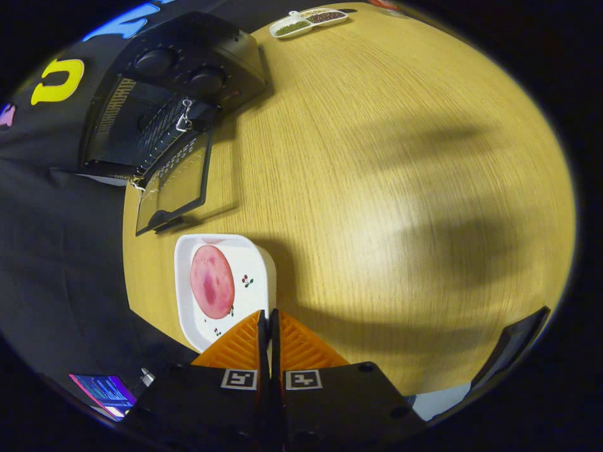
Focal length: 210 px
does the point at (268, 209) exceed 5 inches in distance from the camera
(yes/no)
Yes.
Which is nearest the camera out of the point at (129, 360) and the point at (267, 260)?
The point at (267, 260).
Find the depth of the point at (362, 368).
2.5 inches.
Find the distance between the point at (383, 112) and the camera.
5.3 inches.
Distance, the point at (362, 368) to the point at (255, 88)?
10.8 inches.
